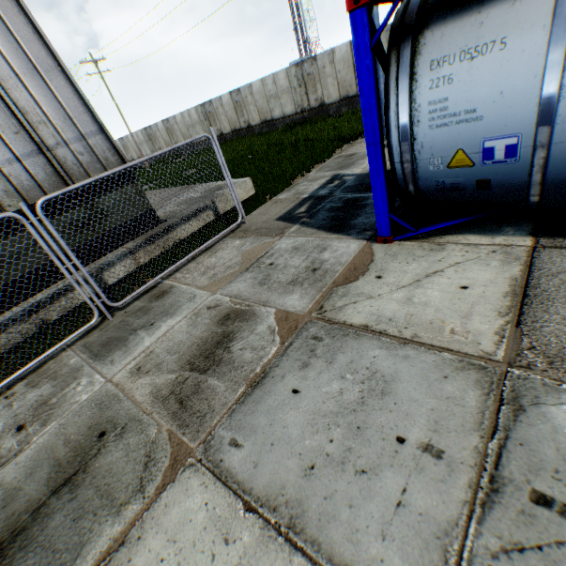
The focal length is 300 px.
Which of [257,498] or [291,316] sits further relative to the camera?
[291,316]

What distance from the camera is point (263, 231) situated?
6793 mm

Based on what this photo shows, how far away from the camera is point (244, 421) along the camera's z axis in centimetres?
283

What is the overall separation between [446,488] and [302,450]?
103cm

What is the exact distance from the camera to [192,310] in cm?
482

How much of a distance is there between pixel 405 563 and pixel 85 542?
2395 mm

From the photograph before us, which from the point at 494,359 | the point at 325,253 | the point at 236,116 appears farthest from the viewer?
the point at 236,116

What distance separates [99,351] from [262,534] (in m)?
3.77

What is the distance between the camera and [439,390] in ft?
8.36

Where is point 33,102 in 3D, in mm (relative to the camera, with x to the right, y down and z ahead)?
(-5296, -3817, 6360)

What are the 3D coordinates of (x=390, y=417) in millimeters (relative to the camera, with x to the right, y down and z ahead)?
(890, 1109, 2472)

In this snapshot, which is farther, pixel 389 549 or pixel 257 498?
pixel 257 498

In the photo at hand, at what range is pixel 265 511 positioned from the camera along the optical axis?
2.16 m

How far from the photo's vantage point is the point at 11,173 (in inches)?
238

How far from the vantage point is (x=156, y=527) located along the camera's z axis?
89.3 inches

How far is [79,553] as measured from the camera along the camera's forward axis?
227 cm

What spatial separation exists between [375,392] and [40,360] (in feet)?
16.3

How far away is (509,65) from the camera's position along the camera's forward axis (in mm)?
2952

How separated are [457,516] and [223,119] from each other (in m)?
30.5

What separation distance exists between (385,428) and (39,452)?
3.66 m

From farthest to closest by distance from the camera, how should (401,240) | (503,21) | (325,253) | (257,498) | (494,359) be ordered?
(325,253)
(401,240)
(503,21)
(494,359)
(257,498)

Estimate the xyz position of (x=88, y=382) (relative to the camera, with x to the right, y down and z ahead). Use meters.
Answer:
(-2.65, 1.36, 4.03)

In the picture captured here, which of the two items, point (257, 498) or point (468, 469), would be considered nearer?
point (468, 469)
